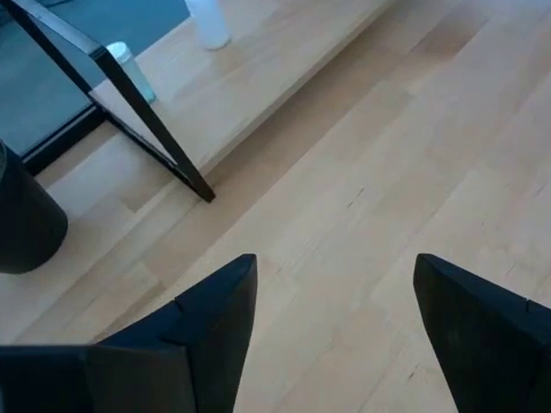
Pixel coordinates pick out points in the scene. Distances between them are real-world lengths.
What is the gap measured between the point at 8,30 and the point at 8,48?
0.202m

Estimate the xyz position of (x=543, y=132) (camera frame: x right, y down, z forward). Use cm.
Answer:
(26.0, -7.2, 34.0)

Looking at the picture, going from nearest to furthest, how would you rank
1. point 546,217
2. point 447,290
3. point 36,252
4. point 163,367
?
point 163,367
point 447,290
point 546,217
point 36,252

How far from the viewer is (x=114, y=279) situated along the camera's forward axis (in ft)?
1.186

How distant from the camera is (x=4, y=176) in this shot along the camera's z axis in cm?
31.9

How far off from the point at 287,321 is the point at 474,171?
221 millimetres

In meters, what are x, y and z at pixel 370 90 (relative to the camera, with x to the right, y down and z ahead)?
(0.107, -0.131, 0.413)

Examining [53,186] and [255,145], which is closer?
[255,145]

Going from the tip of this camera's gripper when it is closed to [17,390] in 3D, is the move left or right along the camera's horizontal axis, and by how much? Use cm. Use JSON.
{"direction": "left", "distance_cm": 4.3}

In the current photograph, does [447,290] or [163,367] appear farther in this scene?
[447,290]

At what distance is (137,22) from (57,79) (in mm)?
520

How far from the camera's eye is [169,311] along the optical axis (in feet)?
0.236

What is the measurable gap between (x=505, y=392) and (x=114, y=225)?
0.391m

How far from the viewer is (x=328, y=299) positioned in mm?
307

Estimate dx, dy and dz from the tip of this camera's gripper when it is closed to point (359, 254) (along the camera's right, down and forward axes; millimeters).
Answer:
(56, 22, 212)

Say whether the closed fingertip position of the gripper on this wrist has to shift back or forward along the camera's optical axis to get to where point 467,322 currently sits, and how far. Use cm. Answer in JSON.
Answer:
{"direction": "back", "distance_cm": 3.4}

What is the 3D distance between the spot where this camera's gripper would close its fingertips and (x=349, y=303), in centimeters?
20.7

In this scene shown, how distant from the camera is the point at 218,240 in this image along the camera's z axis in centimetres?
35.9

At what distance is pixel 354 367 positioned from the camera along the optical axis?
277mm

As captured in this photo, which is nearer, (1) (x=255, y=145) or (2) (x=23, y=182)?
(2) (x=23, y=182)

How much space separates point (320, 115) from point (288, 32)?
103 millimetres

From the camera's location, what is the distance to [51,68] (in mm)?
2096

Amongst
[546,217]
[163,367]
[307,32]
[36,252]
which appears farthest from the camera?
[307,32]

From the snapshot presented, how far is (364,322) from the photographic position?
0.291 metres

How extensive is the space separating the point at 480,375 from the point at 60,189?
465 mm

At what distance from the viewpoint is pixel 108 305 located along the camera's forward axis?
34.9cm

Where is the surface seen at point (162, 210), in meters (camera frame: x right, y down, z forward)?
(-0.115, 0.004, 0.390)
